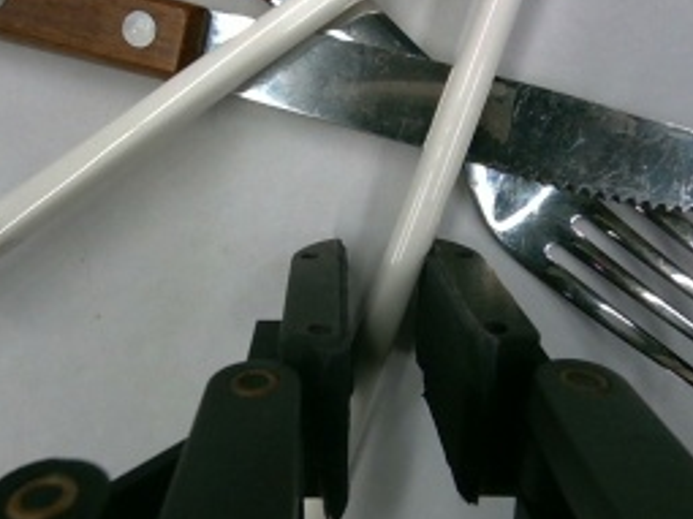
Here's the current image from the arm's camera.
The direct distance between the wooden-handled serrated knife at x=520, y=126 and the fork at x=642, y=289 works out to 1.4 in.
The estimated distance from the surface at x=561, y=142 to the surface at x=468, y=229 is 0.8 in.
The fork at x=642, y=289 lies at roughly 3.9 in from the camera.
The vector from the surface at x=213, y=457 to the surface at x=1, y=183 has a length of 3.3 in.
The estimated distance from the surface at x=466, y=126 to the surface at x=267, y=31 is 1.4 in.
